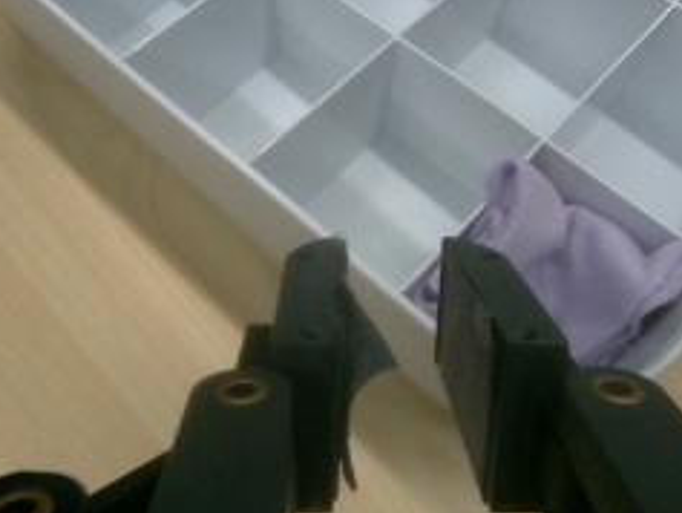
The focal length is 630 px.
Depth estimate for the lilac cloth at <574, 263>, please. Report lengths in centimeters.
19

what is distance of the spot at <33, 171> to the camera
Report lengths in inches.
10

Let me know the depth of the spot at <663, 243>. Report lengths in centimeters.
19

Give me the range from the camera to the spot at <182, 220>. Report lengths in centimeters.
25

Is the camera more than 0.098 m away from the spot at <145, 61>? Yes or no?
yes

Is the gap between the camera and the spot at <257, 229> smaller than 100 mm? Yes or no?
no

